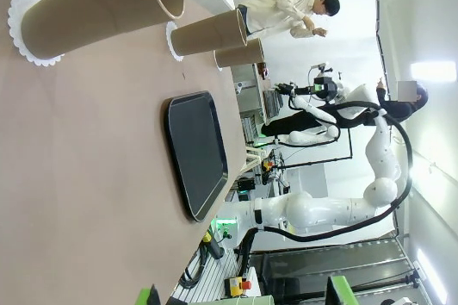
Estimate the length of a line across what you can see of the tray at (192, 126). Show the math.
Physical size ≈ 27.0 cm
Edges: (185, 96), (209, 208)
Size in the image = √((209 - 185)² + (208 - 96)²) = 115 px
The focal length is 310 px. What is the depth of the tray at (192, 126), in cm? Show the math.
Distance = focal length · physical size / size in the image = 310 · 27.0 / 115 = 72.8 cm
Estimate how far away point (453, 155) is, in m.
2.284
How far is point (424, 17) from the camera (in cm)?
219.6
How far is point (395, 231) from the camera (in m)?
3.566
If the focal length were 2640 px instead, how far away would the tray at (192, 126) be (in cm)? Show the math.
Distance = focal length · physical size / size in the image = 2640 · 27.0 / 115 = 619.8 cm
